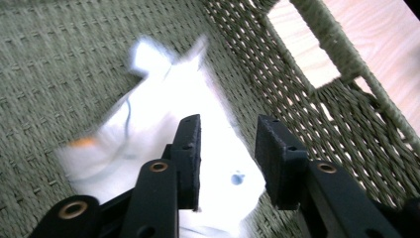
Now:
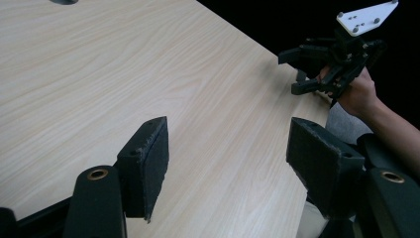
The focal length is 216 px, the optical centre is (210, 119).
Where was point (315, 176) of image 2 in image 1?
on the gripper
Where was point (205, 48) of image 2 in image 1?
[378, 14]
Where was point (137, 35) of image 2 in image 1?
out of view
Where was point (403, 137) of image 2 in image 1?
out of view
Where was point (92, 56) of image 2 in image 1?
out of view
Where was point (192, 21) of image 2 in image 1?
out of view
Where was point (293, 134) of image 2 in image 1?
on the gripper
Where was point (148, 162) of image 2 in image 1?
on the gripper
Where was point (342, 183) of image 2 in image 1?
on the gripper
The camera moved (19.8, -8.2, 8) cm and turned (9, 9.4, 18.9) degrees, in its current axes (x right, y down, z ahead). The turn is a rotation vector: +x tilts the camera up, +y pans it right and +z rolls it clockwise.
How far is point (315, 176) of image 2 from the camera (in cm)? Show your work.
In image 1: it moves with the camera, so can't triangulate
Depth ≈ 7.9 cm
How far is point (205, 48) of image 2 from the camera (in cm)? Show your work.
In image 1: (378, 14)
Lens distortion: small
Corrected for the turn = (378, 14) rotated by (-9, -9.4, -18.9) degrees = (289, 25)
Shift in x = 289 - 205 = 84 px
Pixels from centre = 289 - 210 = 79 px
Depth = (focal length × move right - pixels from centre × move ahead) / shift = (216 × 19.8 - 79 × 8) / 84 = (4276.8 - 632) / 84 = 3644.8 / 84 = 43.4 cm
